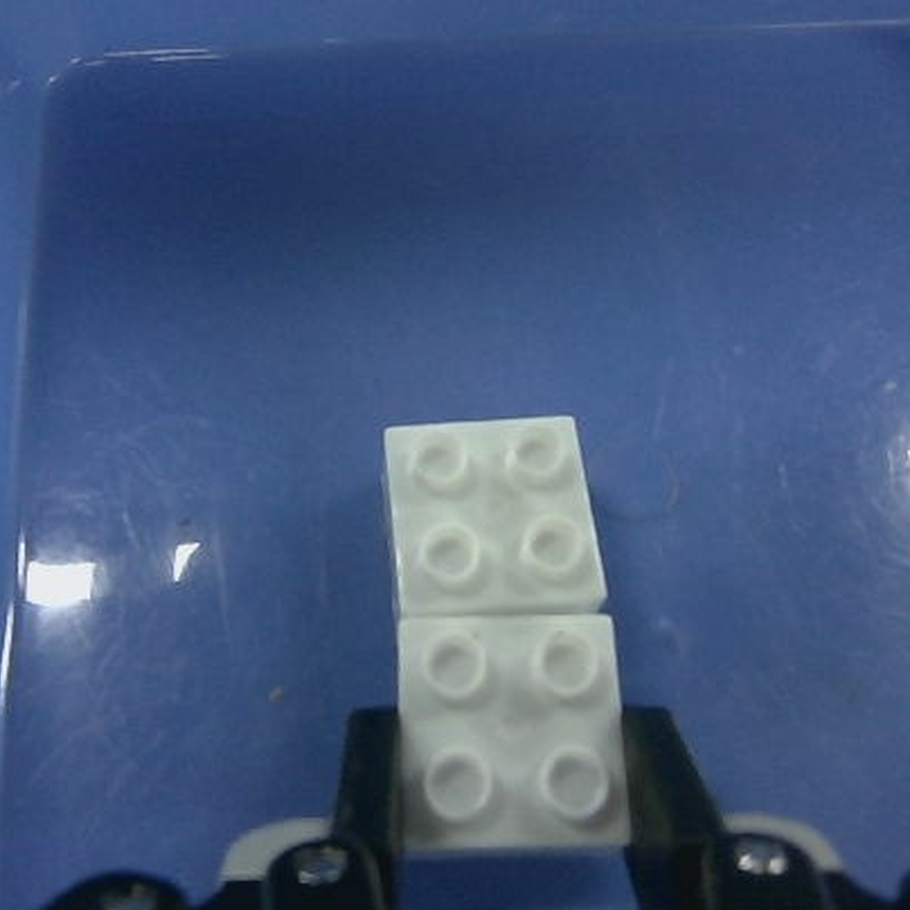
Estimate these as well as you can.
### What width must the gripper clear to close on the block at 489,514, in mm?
31

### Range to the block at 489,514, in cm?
16

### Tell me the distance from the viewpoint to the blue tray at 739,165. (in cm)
23

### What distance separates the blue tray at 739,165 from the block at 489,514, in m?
0.11

